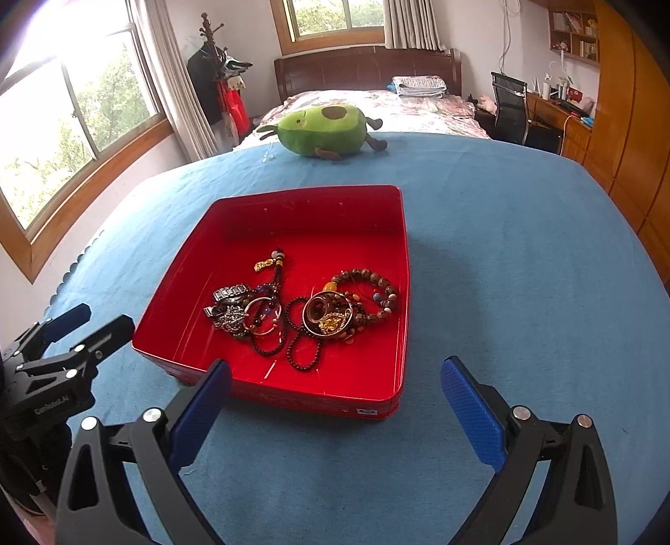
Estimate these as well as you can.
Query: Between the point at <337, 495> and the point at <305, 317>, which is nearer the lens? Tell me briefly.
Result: Going with the point at <337, 495>.
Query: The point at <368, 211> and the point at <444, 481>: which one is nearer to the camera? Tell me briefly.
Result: Should be the point at <444, 481>.
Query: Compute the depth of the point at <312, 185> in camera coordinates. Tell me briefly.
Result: It's about 431mm away.
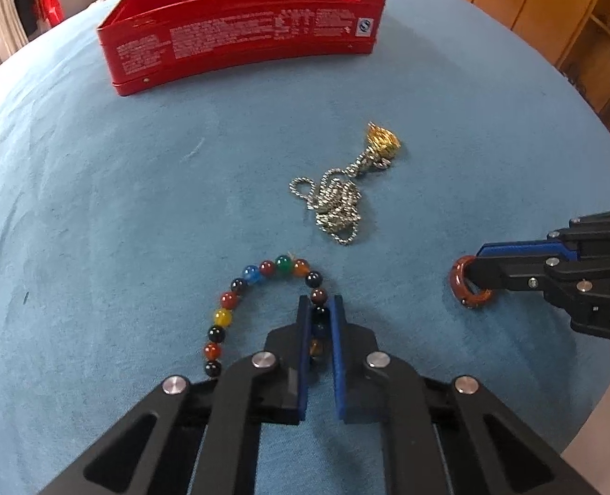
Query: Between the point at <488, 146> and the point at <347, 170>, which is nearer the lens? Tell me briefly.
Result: Going with the point at <347, 170>.
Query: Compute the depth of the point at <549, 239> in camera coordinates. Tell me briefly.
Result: It's about 114mm away.
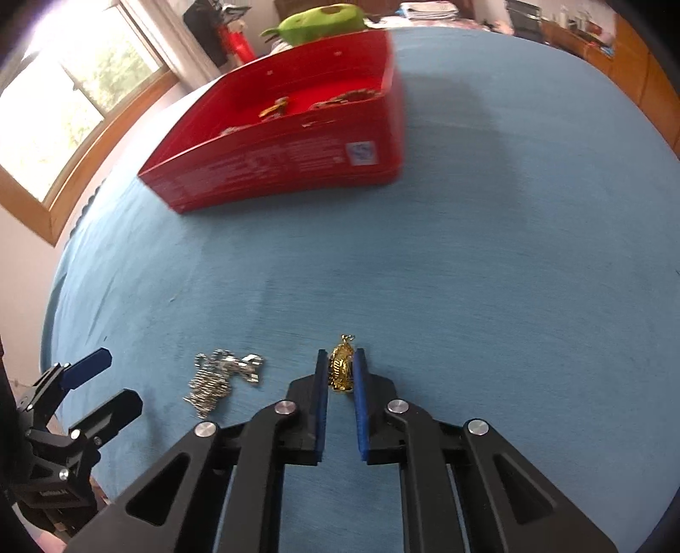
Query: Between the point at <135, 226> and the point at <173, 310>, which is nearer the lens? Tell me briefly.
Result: Going with the point at <173, 310>.
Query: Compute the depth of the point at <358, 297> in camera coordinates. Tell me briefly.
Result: It's about 151mm away.
